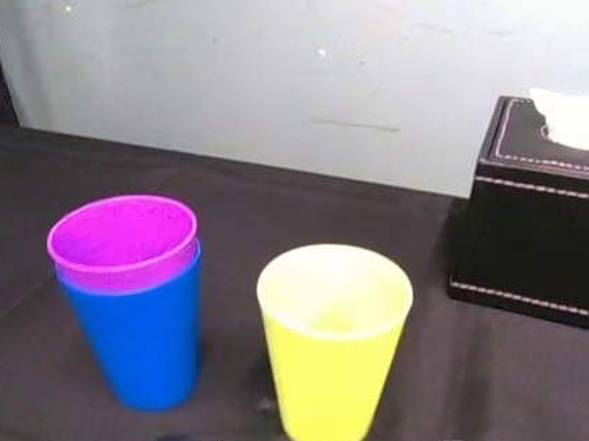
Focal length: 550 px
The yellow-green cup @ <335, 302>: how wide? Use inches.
2.1 in
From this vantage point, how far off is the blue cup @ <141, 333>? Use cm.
23.8 cm
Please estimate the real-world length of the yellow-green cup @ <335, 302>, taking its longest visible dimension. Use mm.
92 mm
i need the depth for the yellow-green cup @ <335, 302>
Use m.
0.260 m
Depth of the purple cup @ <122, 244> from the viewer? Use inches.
10.7 in
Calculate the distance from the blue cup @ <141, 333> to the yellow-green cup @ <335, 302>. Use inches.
3.5 in
